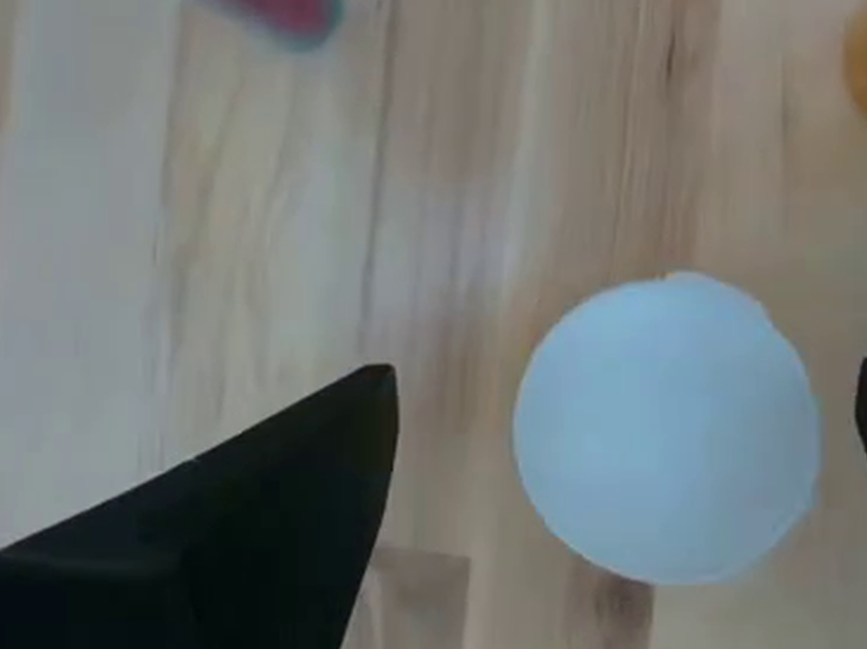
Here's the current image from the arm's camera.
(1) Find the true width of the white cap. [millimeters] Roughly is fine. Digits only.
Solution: 44
